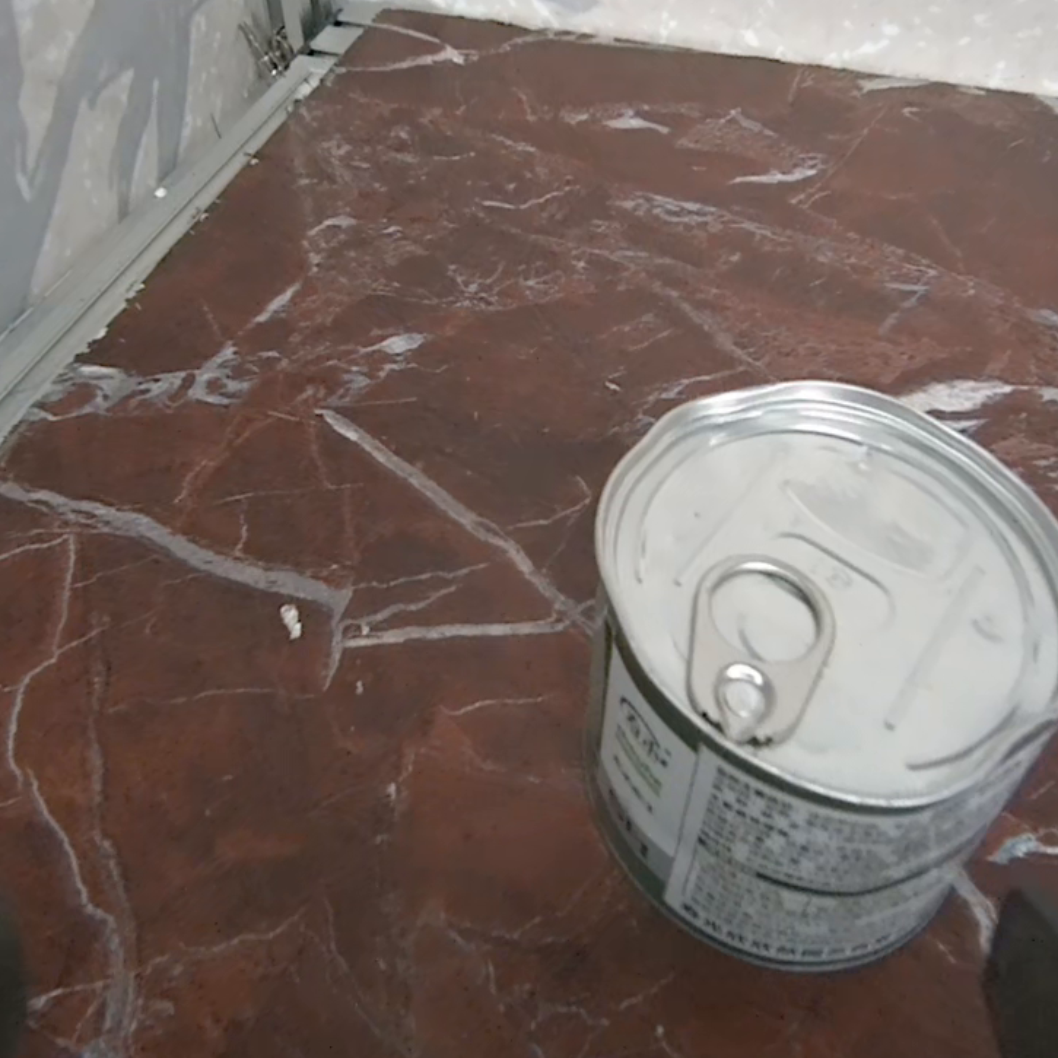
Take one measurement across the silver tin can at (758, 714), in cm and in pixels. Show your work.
Real span ~ 9.3 cm
Endpoints: (639, 887), (954, 434)
Apparent span = sqrt((954 - 639)**2 + (887 - 434)**2) = 552 px
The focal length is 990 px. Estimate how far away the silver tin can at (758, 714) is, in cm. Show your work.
Depth = focal length * real span / apparent span = 990 * 9.3 / 552 = 16.7 cm
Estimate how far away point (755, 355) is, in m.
0.282
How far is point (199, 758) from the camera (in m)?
0.200
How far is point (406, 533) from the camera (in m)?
0.239
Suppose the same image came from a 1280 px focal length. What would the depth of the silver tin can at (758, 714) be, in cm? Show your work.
Depth = focal length * real span / apparent span = 1280 * 9.3 / 552 = 21.6 cm
